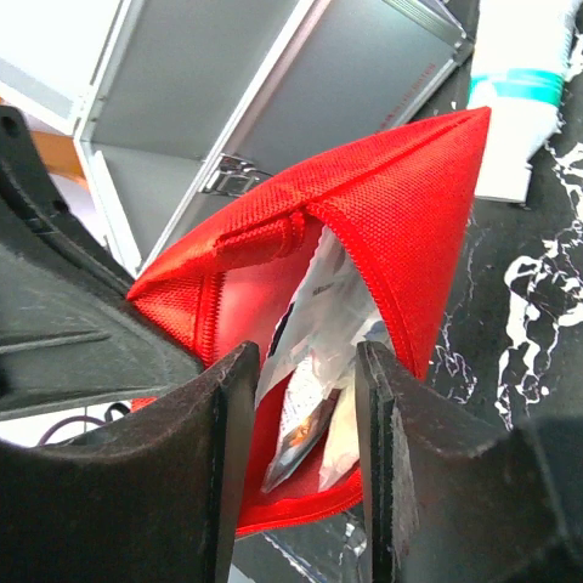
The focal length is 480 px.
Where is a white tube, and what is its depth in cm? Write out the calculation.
Position in the image: (524, 37)
Endpoints: (470, 91), (558, 103)
Size in pixels = √((558 - 470)² + (103 - 91)²) = 89 px
Physical size ≈ 4.1 cm
Depth = focal length × physical size / size in pixels = 480 × 4.1 / 89 = 22.1 cm
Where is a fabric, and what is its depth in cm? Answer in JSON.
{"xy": [392, 191], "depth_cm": 13.5}
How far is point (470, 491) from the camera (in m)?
0.05
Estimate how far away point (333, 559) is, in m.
0.38
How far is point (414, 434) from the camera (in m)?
0.07
